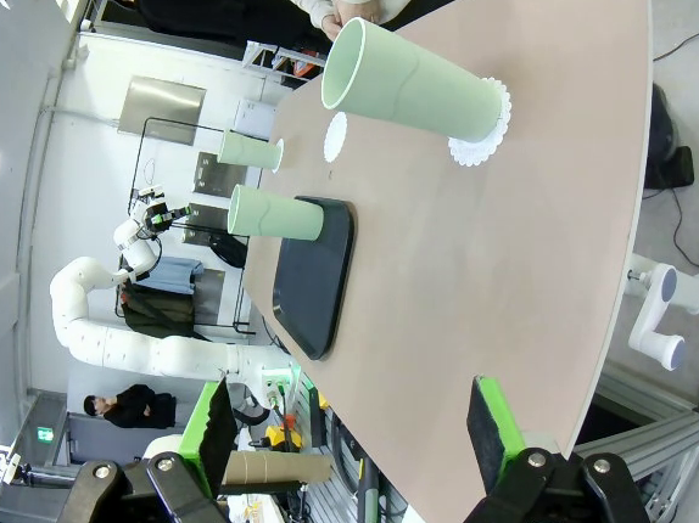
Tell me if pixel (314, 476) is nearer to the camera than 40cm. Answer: Nope.
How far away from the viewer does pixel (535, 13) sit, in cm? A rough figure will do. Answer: About 36cm.
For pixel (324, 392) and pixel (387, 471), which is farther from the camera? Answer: Pixel (324, 392).
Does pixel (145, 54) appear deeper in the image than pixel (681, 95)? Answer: Yep.
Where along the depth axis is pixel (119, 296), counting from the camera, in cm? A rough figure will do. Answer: About 419cm.
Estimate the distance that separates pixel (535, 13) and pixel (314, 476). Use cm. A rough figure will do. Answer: About 96cm.
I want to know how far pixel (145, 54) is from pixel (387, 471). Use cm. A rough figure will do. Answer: About 468cm.
